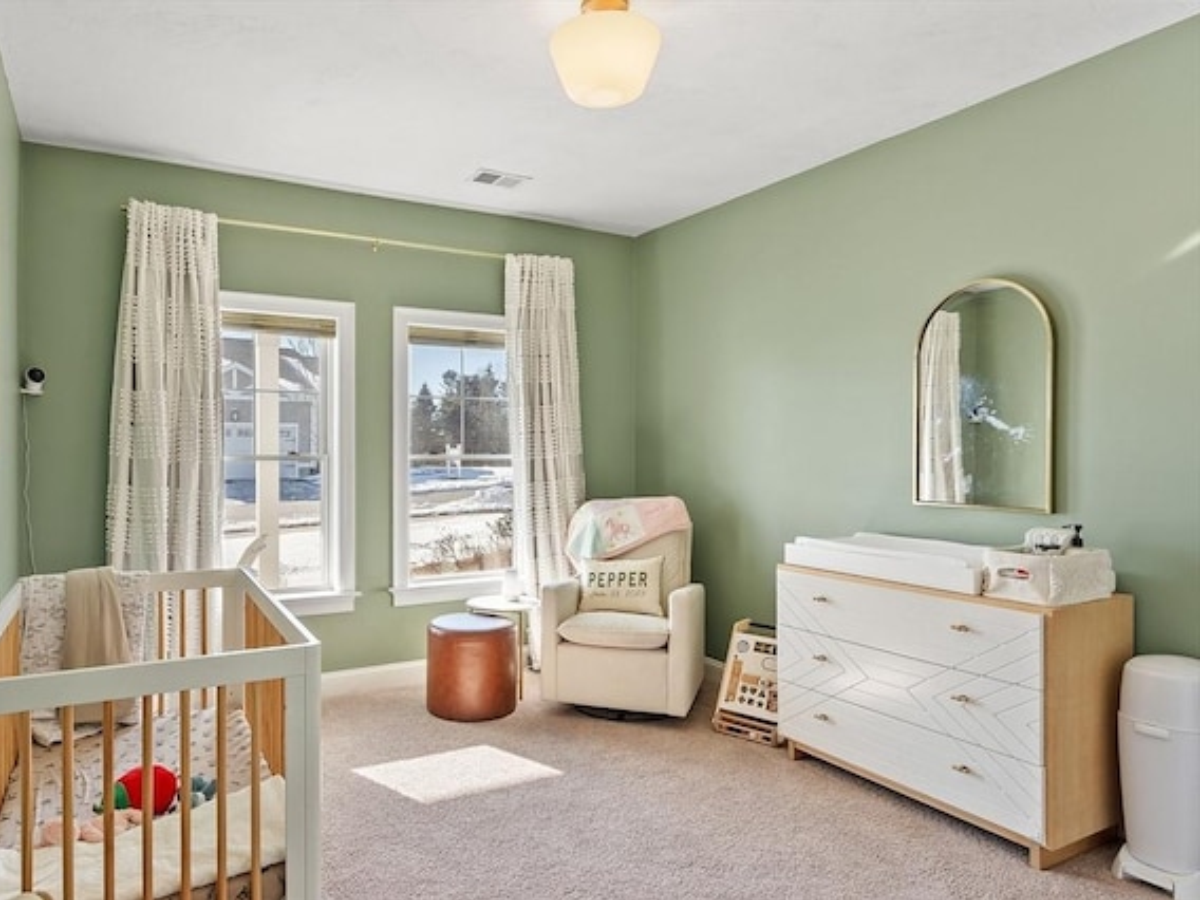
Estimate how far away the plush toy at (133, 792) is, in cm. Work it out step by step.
Opposite edges: (94, 805), (173, 808)
Actual size ~ 18.7 cm
Apparent size = sqrt((173 - 94)**2 + (808 - 805)**2) = 79 px
Focal length ~ 820 px
Distance = focal length * actual size / apparent size = 820 * 18.7 / 79 = 194.1 cm
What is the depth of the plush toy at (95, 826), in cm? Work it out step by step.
Opposite edges: (35, 836), (141, 823)
Actual size ~ 23.5 cm
Apparent size = sqrt((141 - 35)**2 + (836 - 823)**2) = 107 px
Distance = focal length * actual size / apparent size = 820 * 23.5 / 107 = 180.1 cm
